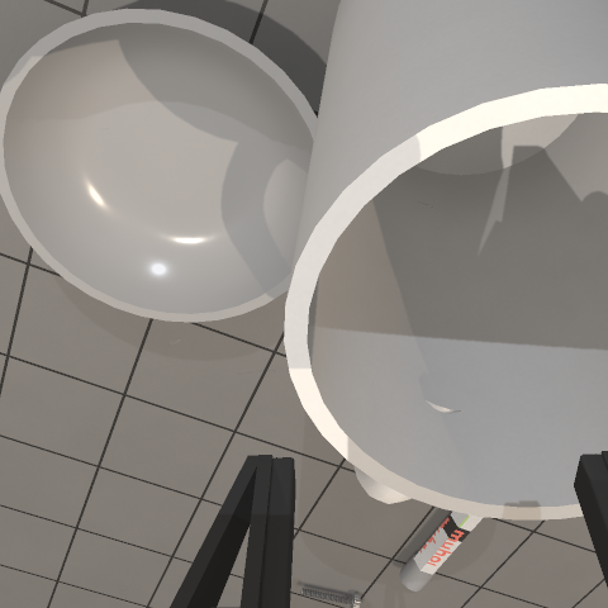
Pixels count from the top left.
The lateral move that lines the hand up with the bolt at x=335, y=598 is 0.009m to the left.
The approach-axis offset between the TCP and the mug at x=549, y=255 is 0.083m.
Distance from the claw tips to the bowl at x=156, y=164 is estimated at 0.147m.
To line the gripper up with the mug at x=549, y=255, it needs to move 0.035m to the right.
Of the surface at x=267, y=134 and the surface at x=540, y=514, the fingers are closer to the surface at x=540, y=514.
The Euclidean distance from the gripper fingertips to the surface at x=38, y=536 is 0.275m.
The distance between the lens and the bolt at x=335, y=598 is 0.320m.
